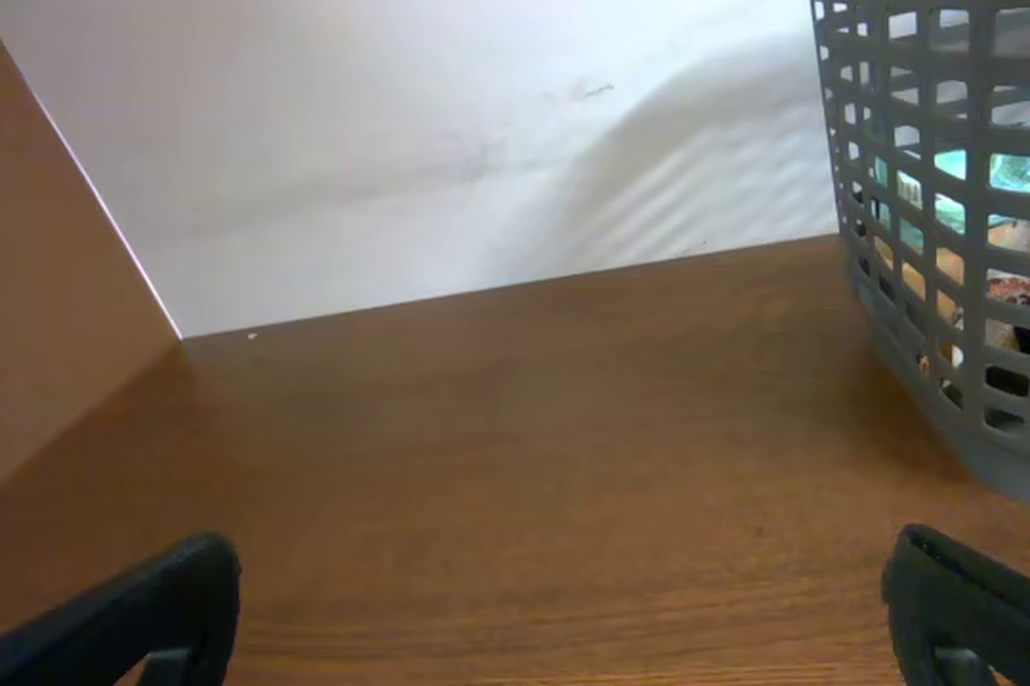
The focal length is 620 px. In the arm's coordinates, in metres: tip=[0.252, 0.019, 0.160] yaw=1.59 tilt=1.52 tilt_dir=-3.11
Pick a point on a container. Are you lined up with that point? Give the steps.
Container: pixel (966, 363)
Going straight down, the gripper lands: below the picture
Gap right in the picture ≈ 0.156 m
Gap up in the picture ≈ 0.173 m
Picture right, in the arm's axes = (cos(yaw), sin(yaw)) = (cos(1.59), sin(1.59)) = (-0.019, 1.000)
Picture up, in the arm's axes = (-sin(yaw), cos(yaw)) = (-1.000, -0.019)
Move = gap right × picture right + gap up × picture up = 0.156 × (-0.019, 1.000) + 0.173 × (-1.000, -0.019) = (-0.176, 0.153) m
Target = tip + move = (0.252, 0.019) + (-0.176, 0.153) = (0.076, 0.172) m
Length of the move = √((-0.176)² + 0.153²) = 0.233 m
Lined up (within 0.02 m)? 0.233 ≥ 0.02, so no
